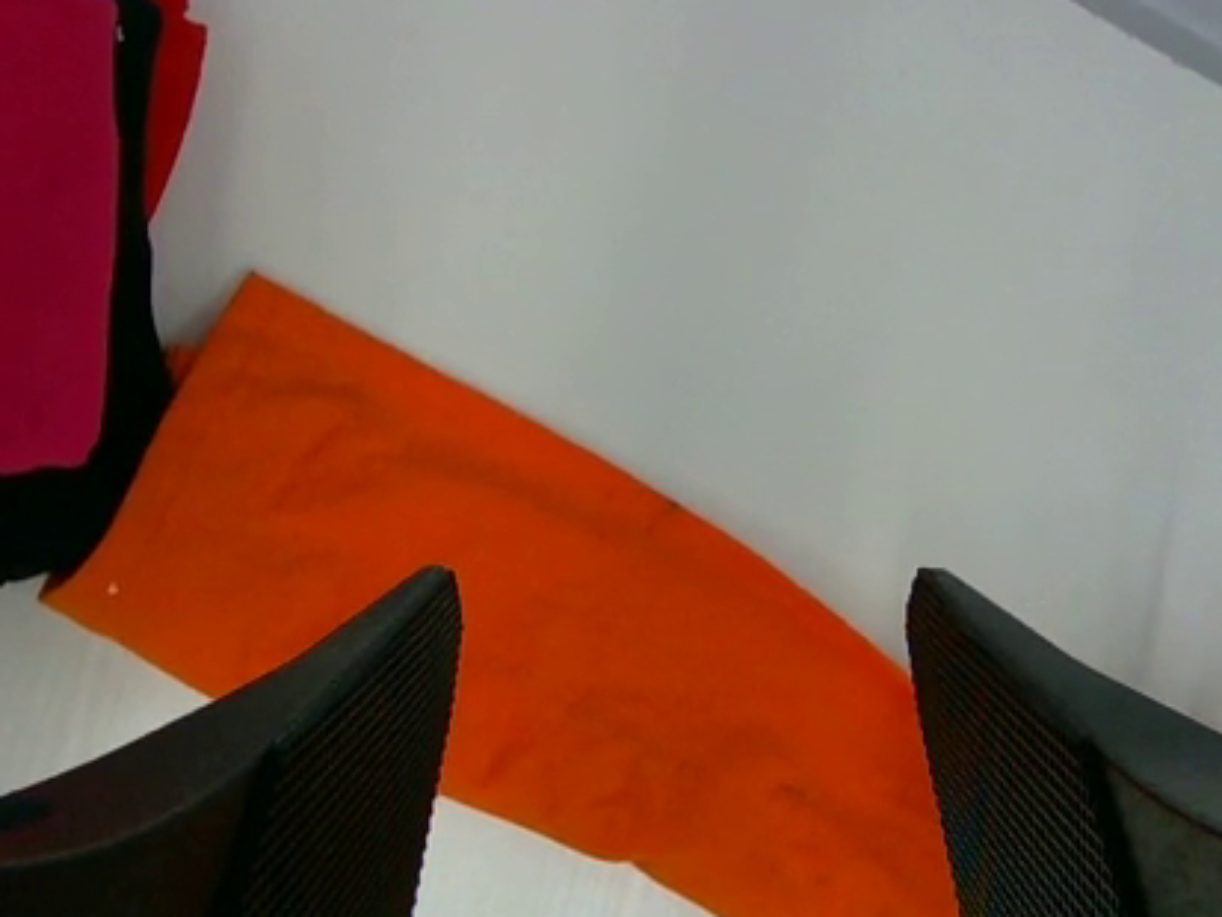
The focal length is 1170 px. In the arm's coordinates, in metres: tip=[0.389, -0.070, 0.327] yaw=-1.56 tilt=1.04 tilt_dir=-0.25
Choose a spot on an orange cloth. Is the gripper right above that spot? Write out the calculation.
Orange cloth: at (667, 711)
Spot straight below the gripper: (345, 587)
Error right in the picture: about 0.127 m
Error up in the picture: about -0.050 m
Picture right, in the arm's axes = (cos(yaw), sin(yaw)) = (cos(-1.56), sin(-1.56)) = (0.011, -1.000)
Picture up, in the arm's axes = (-sin(yaw), cos(yaw)) = (1.000, 0.011)
Move = error right * picture right + error up * picture up = 0.127 * (0.011, -1.000) + (-0.050) * (1.000, 0.011) = (-0.049, -0.128) m
New position = tip + move = (0.389, -0.070) + (-0.049, -0.128) = (0.340, -0.198) m
Distance to move = sqrt((-0.049)^2 + (-0.128)^2) = 0.137 m
Lined up (within 0.02 m)? 0.137 >= 0.02, so no
